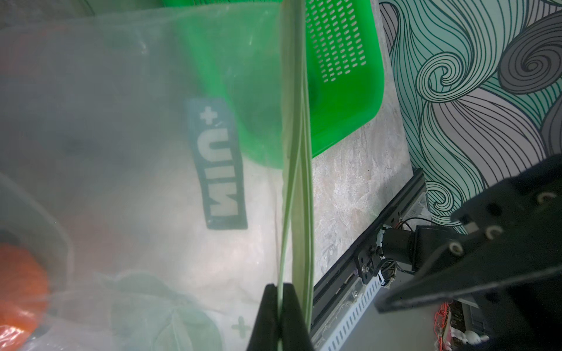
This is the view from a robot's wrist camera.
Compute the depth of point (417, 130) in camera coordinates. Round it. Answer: The depth is 0.58 m.
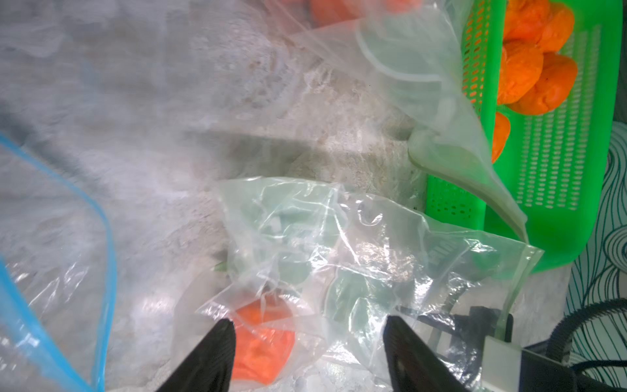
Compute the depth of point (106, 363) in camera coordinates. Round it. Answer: The depth is 0.20 m.
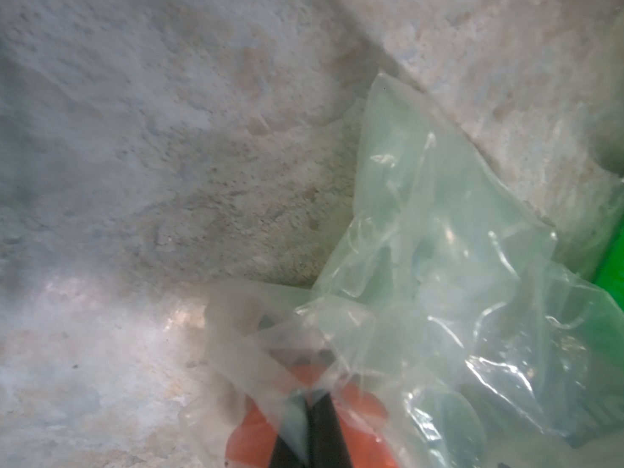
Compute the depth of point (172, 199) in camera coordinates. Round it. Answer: The depth is 0.11 m.
